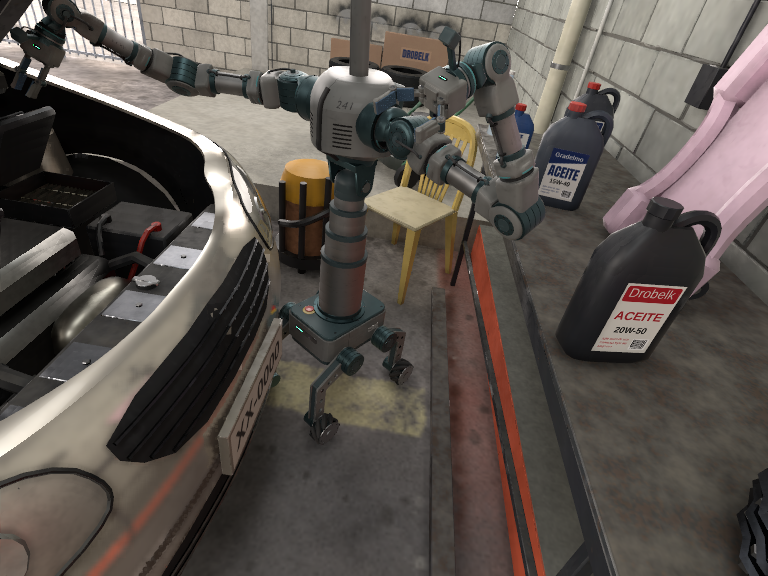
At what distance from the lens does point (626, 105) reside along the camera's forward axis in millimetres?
2011

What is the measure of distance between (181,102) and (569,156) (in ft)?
12.625

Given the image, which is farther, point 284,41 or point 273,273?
point 284,41

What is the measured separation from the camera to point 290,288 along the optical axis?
2380 millimetres

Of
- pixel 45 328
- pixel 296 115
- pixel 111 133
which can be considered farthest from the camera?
pixel 296 115

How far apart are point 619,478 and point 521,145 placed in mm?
601

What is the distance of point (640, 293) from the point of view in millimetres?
732

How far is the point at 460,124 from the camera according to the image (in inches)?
91.37

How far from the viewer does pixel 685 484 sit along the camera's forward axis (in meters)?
0.636

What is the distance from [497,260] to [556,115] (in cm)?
124.0

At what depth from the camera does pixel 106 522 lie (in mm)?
690

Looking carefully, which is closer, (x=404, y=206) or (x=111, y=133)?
(x=111, y=133)

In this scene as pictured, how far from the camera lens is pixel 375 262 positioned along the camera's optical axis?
8.889 ft

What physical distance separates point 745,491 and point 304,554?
114.2 centimetres

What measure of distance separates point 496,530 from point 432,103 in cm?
135.4

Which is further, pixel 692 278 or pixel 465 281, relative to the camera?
pixel 465 281

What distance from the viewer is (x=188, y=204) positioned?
1.750 meters

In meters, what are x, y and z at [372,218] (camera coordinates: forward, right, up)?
(2.884, -0.076, 0.456)

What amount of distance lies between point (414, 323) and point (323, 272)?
87.7 cm

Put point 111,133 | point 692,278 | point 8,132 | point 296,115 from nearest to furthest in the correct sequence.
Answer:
1. point 692,278
2. point 8,132
3. point 111,133
4. point 296,115

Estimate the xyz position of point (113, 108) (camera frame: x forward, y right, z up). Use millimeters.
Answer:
(1546, -952, 632)

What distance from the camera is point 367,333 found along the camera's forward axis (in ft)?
5.502

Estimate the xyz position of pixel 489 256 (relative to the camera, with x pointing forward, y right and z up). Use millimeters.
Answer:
(2510, 603, 180)
